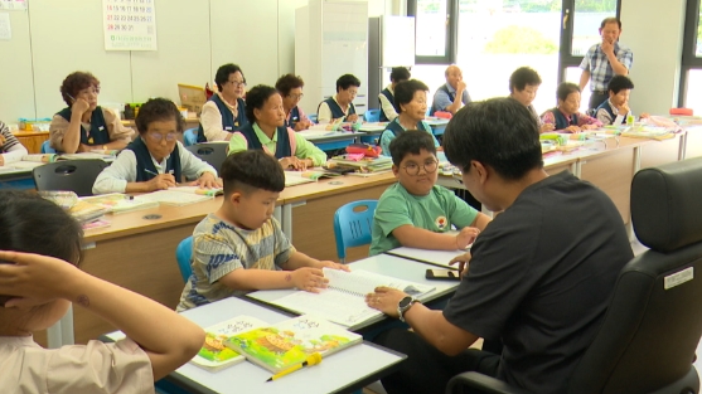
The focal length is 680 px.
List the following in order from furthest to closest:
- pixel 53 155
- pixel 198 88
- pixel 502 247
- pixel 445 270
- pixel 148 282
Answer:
1. pixel 198 88
2. pixel 53 155
3. pixel 148 282
4. pixel 445 270
5. pixel 502 247

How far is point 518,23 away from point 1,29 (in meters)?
5.79

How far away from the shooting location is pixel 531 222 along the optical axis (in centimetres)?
149

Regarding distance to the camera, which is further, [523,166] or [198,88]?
[198,88]

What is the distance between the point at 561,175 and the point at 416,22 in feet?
27.1

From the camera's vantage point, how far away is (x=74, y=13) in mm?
6476

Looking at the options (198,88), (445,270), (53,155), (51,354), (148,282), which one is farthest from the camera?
(198,88)

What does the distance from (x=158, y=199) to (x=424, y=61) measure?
22.5 feet

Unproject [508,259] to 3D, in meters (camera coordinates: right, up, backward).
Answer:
(0.35, -0.14, -1.49)

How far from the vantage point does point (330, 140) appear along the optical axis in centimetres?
590

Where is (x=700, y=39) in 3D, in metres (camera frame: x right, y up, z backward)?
(3.73, 1.68, -7.18)

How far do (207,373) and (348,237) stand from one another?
1365 millimetres

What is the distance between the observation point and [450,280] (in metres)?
2.19

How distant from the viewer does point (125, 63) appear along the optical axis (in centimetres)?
687

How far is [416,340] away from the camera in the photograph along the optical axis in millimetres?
1932

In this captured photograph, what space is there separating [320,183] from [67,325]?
1636 mm

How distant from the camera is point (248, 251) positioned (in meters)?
2.27

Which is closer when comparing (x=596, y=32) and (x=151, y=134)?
(x=151, y=134)

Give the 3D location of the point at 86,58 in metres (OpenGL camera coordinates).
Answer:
(-2.53, 1.33, -6.59)

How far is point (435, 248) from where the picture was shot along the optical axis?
8.45ft

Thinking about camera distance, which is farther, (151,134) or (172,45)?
(172,45)

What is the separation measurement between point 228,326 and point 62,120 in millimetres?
3719

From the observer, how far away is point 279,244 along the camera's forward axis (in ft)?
7.93
